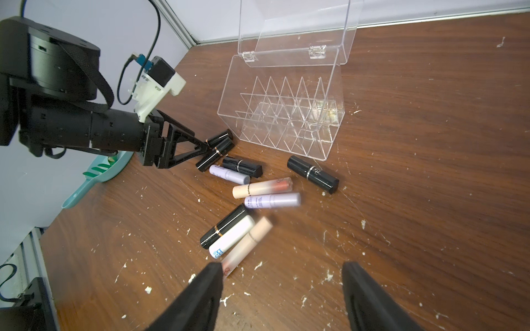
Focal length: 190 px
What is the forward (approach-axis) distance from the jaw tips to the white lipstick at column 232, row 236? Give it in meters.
0.130 m.
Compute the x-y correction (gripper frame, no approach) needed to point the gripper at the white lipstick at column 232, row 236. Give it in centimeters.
Left: 6.0 cm, down: 11.4 cm.
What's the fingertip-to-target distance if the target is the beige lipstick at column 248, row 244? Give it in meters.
0.166 m.
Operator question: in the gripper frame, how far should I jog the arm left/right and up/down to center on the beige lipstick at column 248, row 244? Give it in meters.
Left: 0.035 m, down: 0.113 m.
